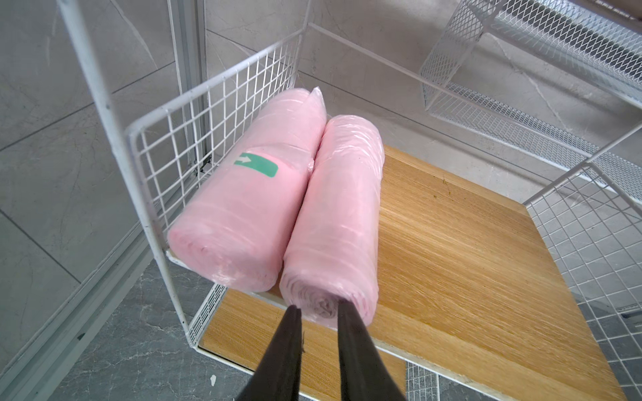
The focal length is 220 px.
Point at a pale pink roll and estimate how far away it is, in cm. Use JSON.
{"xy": [331, 252], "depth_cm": 9.0}
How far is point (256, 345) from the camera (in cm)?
30.2
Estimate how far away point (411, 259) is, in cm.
16.1
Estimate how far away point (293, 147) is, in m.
0.13
